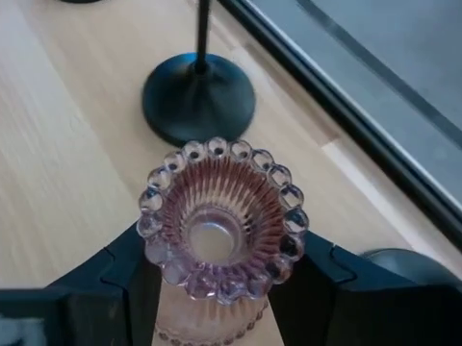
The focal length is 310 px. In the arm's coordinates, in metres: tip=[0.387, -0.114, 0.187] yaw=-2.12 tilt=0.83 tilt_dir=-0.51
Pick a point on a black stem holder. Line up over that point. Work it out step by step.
Black stem holder: at (198, 96)
Spot straight below the gripper: (215, 225)
Error right in the picture ≈ -0.005 m
Error up in the picture ≈ 0.081 m
Picture right, in the arm's axes = (cos(yaw), sin(yaw)) = (cos(-2.12), sin(-2.12)) = (-0.522, -0.853)
Picture up, in the arm's axes = (-sin(yaw), cos(yaw)) = (0.853, -0.522)
Move = error right · picture right + error up · picture up = -0.005 · (-0.522, -0.853) + 0.081 · (0.853, -0.522) = (0.072, -0.038) m
New position = tip + move = (0.387, -0.114) + (0.072, -0.038) = (0.459, -0.152) m
Length of the move = √(0.072² + (-0.038)²) = 0.081 m
Lined up already (within 0.02 m)? 0.081 ≥ 0.02, so no
